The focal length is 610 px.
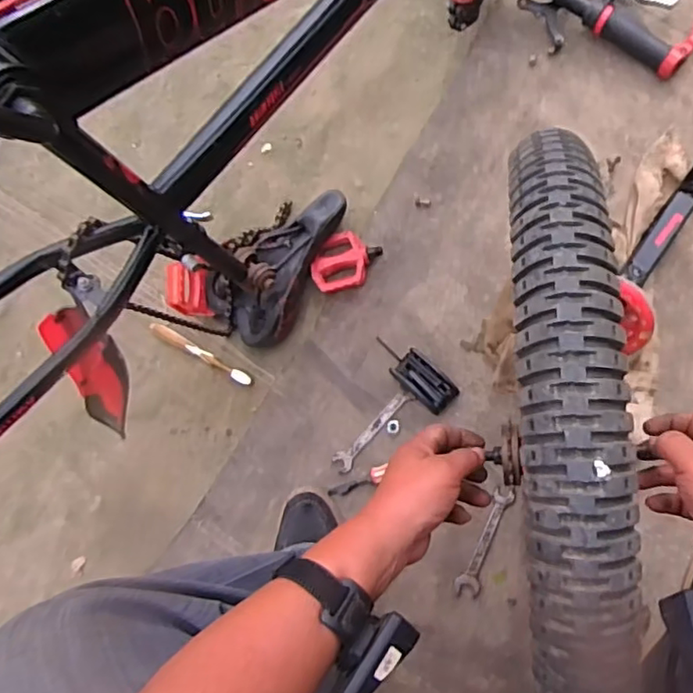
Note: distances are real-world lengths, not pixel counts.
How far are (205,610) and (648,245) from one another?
2.028ft

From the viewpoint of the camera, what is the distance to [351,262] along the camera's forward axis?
84.5 centimetres

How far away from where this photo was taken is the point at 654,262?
27.83 inches

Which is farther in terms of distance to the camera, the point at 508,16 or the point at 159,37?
the point at 508,16

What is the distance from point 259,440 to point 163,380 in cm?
16.8

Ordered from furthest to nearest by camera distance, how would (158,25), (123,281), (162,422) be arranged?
(162,422), (123,281), (158,25)

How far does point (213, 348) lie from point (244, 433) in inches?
5.03

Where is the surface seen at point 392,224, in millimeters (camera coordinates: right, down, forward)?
(65, -157, 835)

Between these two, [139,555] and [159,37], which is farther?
[139,555]

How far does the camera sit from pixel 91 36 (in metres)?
0.448

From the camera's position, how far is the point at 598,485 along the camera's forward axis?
26.5 centimetres

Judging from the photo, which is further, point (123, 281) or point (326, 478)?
point (326, 478)

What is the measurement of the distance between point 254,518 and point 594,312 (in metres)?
0.659

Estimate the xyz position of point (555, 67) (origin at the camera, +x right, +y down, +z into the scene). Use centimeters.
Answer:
(27.3, -35.5, 81.3)

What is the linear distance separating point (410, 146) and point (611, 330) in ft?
2.042

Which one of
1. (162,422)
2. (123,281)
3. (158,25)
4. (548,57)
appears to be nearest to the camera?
(158,25)

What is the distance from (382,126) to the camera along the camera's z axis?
86.1 cm

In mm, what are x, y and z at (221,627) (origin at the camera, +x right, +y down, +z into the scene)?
(-79, 181, 382)

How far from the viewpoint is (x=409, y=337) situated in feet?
2.702

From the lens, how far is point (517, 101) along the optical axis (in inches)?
32.44

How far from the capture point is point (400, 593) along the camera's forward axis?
2.500 ft

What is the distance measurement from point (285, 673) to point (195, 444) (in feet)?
1.814

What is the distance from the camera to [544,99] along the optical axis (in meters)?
0.814
